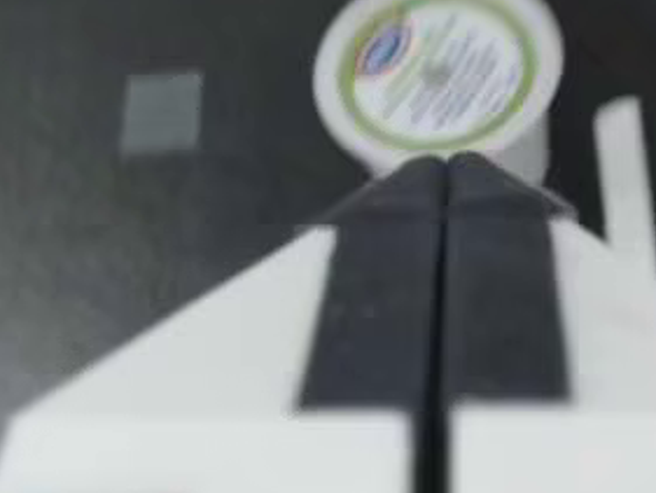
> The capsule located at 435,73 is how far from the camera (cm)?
approx. 29.8cm
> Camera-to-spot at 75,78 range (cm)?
approx. 36.4cm
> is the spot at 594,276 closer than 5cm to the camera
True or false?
false
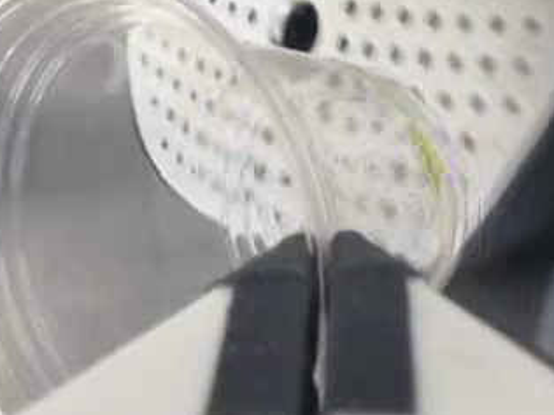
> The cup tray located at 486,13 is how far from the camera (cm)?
approx. 24.5cm
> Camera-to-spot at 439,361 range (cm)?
approx. 8.1cm
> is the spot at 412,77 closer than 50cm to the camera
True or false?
true
